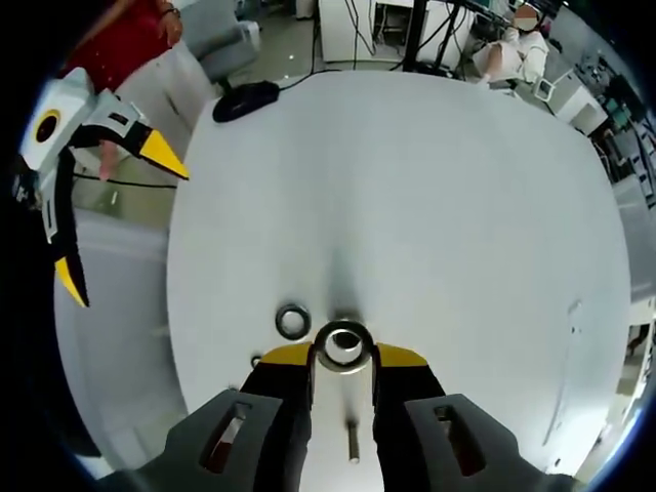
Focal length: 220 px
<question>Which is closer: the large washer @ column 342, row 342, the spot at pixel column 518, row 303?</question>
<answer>large washer @ column 342, row 342</answer>
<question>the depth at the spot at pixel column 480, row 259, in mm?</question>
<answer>202</answer>
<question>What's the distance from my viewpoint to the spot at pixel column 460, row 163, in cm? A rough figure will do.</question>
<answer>23</answer>
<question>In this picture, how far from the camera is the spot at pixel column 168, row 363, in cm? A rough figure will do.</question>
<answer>20</answer>
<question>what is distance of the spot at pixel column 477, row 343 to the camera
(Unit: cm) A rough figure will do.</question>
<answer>18</answer>
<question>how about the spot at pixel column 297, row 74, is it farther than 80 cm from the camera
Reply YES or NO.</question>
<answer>YES</answer>
